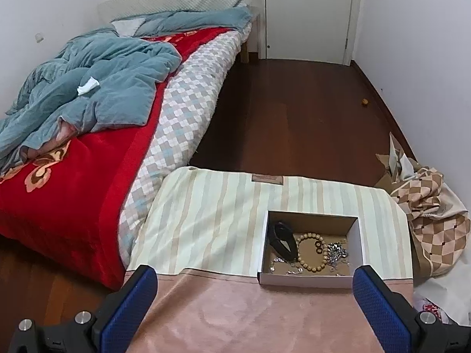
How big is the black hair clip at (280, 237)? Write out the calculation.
Real span ≈ 7.8 cm
Endpoints: (276, 222), (288, 261)
Span in the image = √((288 - 276)² + (261 - 222)²) = 41 px
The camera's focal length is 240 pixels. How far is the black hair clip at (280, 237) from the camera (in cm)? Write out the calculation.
Depth = focal length × real span / span in the image = 240 × 7.8 / 41 = 45.7 cm
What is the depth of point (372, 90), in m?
1.643
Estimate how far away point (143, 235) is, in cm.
47.2
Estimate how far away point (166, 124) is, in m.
0.670
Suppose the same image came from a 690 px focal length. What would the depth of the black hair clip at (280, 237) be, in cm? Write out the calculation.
Depth = focal length × real span / span in the image = 690 × 7.8 / 41 = 131.3 cm
